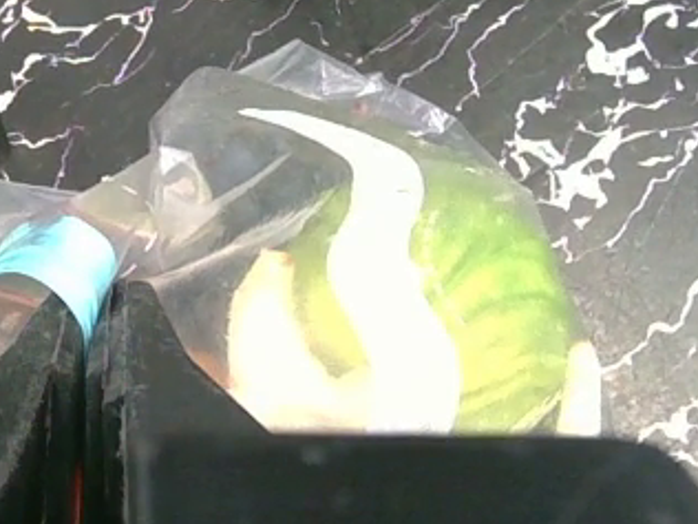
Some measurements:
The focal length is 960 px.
Ranking the surface at column 624, row 403 and the surface at column 71, row 476 by depth, the farther comes out as the surface at column 624, row 403.
distance from the surface at column 71, row 476 to the surface at column 551, row 93 is roughly 33 cm
As far as I can tell, the surface at column 551, row 93 is 41 cm from the camera.
